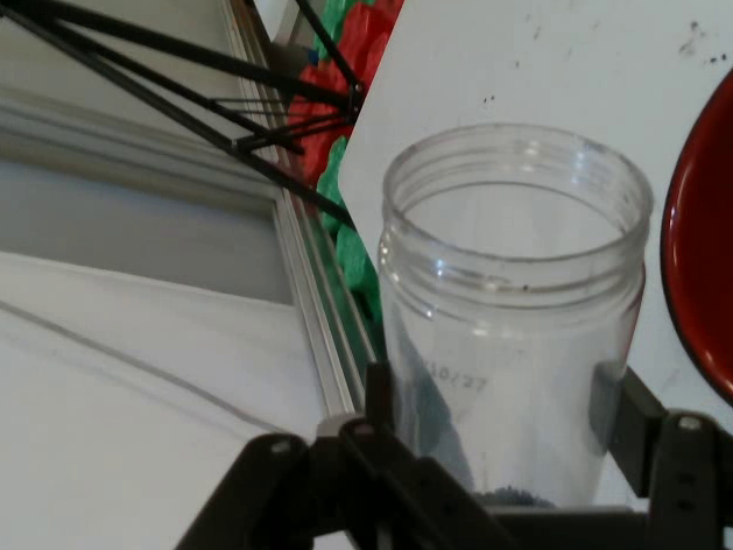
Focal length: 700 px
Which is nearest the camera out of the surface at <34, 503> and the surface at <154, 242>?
the surface at <34, 503>
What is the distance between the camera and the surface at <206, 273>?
939 mm
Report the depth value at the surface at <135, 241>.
938 mm
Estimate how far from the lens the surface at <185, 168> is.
1081 mm
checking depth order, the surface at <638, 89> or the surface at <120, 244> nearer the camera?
the surface at <638, 89>
